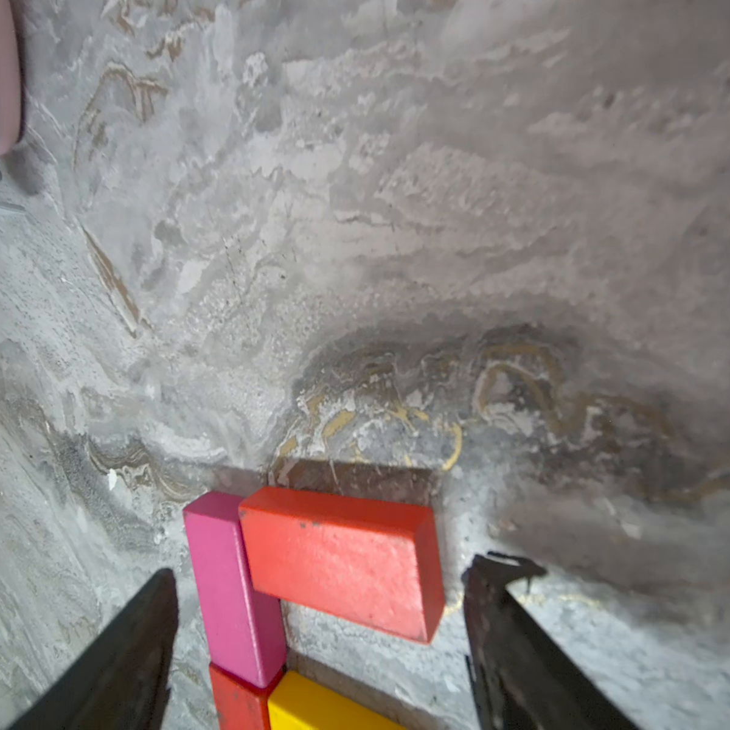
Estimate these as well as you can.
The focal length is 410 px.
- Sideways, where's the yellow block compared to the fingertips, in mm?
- 8mm left
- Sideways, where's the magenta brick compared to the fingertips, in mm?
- 32mm left
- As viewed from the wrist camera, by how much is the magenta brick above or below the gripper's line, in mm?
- 56mm down
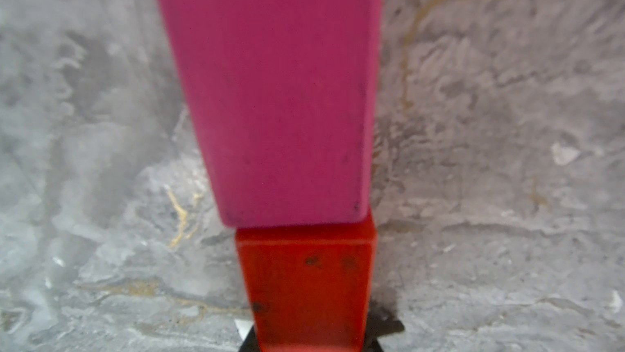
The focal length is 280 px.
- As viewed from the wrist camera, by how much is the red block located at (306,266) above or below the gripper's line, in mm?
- 47mm up
